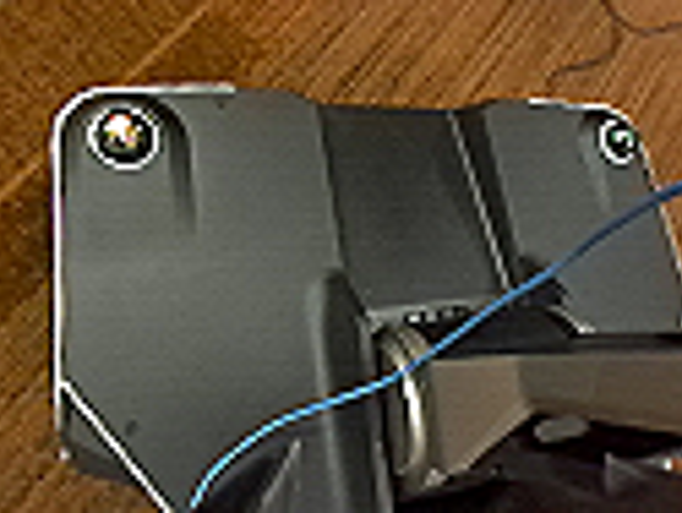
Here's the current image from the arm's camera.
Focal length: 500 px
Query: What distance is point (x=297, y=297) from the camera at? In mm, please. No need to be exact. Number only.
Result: 413
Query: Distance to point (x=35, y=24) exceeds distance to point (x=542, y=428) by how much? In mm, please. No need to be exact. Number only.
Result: 384
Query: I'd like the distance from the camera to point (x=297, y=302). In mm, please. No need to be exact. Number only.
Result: 412
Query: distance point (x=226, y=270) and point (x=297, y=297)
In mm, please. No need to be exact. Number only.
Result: 61
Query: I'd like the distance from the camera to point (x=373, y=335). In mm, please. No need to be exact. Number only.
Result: 390
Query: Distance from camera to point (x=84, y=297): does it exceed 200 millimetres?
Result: Yes.
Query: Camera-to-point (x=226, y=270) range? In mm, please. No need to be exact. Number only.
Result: 408
